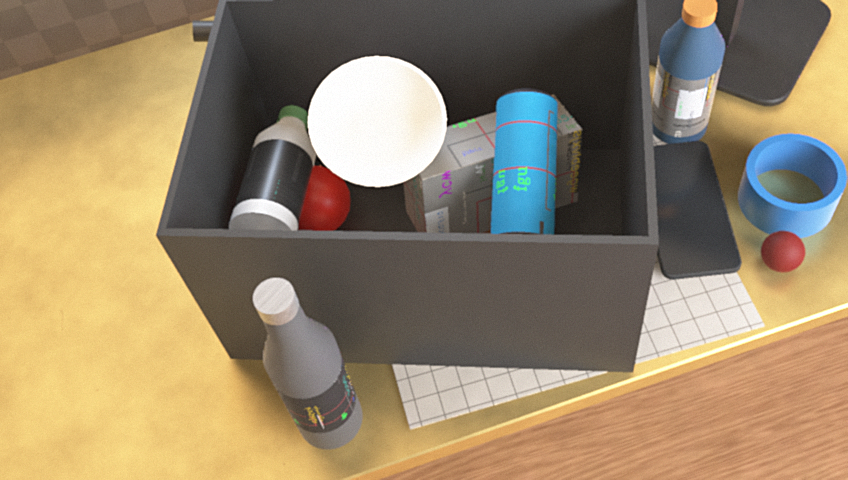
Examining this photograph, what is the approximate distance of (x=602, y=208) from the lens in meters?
0.986

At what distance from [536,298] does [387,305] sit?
0.412ft

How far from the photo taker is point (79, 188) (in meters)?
1.072

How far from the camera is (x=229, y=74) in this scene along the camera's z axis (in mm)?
900

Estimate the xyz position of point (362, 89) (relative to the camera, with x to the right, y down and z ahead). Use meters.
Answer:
(-0.054, -0.133, 0.864)

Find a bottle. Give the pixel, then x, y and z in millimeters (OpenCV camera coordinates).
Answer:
(307,368), at (-90, 99, 756)

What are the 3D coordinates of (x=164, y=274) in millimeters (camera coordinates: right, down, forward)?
(-266, 35, 1000)

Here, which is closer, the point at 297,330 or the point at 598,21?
the point at 297,330

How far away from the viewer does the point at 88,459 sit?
0.899 metres

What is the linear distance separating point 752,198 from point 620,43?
0.202 metres

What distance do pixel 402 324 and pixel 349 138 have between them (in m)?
0.170

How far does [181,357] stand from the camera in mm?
946

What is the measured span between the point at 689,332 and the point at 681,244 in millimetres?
92

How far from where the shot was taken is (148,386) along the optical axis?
0.933 m

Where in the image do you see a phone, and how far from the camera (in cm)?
[692, 214], 96.5 cm

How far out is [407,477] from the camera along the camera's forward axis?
1743 millimetres

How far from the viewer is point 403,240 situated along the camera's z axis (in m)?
0.730

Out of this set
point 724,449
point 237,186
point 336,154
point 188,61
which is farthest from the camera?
point 724,449
